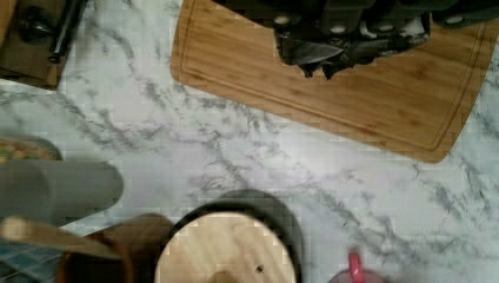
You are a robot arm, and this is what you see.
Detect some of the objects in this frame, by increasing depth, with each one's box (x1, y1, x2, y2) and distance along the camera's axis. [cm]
wooden spoon: [0, 216, 121, 259]; 24.0 cm
pot with wooden lid: [155, 190, 304, 283]; 36.0 cm
gray cylindrical container: [0, 160, 124, 225]; 40.0 cm
gray cylindrical container: [171, 190, 306, 283]; 41.4 cm
brown utensil holder: [56, 213, 173, 283]; 42.6 cm
wooden cutting board: [172, 0, 499, 162]; 47.8 cm
dark wooden box: [0, 0, 66, 90]; 49.1 cm

